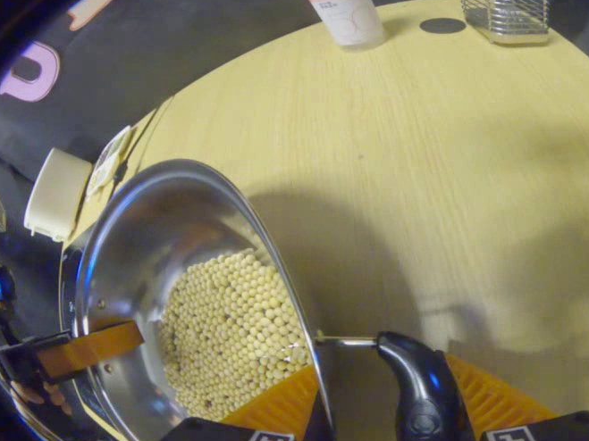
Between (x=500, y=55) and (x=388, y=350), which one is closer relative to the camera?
(x=388, y=350)

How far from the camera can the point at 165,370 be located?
0.781 ft

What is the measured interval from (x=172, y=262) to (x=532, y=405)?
0.286m

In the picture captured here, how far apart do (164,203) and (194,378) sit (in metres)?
0.171

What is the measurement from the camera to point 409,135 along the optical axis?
0.206m

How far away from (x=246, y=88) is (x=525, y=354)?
45.3 cm

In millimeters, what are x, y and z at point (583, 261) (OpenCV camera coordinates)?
(172, 25, 106)

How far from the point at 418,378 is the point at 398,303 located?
0.268 ft

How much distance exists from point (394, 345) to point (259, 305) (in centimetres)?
12.2

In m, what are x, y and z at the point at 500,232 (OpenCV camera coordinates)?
(0.126, 0.006, 0.144)

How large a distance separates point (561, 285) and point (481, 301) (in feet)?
0.180

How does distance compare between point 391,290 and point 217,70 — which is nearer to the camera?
point 391,290

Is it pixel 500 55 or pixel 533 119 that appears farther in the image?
pixel 500 55

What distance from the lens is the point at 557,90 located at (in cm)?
14.9

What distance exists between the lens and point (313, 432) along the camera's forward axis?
7.4 centimetres

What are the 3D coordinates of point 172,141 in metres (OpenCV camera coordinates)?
(-0.208, -0.145, 0.425)

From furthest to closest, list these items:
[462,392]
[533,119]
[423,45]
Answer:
[423,45], [533,119], [462,392]

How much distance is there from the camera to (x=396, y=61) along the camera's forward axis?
0.827 feet

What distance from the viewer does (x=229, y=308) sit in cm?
21.7

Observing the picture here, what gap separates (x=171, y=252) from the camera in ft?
0.828

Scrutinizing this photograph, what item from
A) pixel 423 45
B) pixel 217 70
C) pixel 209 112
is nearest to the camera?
pixel 423 45

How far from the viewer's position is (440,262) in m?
0.159

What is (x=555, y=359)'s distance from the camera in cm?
9.5
